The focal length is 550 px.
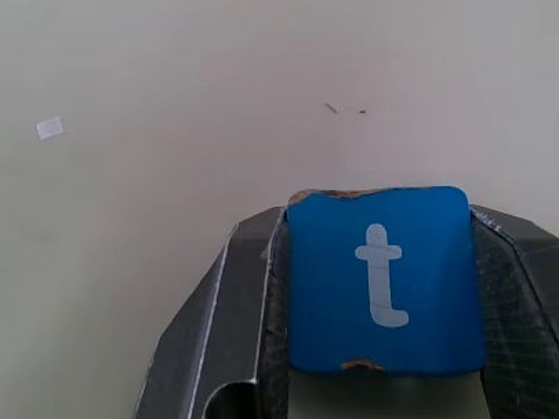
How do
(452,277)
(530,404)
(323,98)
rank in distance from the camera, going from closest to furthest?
1. (530,404)
2. (452,277)
3. (323,98)

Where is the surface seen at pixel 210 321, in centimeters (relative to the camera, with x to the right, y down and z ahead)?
(-0.9, 1.4, 6.8)

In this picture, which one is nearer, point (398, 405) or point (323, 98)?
point (398, 405)

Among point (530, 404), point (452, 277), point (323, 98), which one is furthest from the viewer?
point (323, 98)

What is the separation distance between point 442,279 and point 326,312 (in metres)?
0.020

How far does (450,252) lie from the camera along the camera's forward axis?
0.092m

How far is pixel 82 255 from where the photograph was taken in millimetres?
108

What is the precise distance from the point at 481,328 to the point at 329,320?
24mm

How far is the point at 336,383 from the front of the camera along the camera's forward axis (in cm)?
9.6

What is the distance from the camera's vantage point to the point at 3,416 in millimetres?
92

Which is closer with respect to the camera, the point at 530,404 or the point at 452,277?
the point at 530,404

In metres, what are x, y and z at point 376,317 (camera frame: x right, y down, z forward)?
(0.016, 0.017, 0.088)

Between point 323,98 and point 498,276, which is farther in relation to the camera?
point 323,98

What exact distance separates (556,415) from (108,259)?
0.080 m

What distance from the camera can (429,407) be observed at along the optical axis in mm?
93

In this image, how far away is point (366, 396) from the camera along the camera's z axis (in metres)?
0.095

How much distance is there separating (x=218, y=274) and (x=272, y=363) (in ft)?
0.050

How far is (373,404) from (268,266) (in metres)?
0.034

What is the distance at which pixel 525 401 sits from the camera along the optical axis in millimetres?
69

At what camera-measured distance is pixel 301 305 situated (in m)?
0.091

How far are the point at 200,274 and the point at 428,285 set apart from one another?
43 mm

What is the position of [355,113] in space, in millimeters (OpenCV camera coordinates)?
(17, -21, 121)

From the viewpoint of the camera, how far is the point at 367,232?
9.4 cm
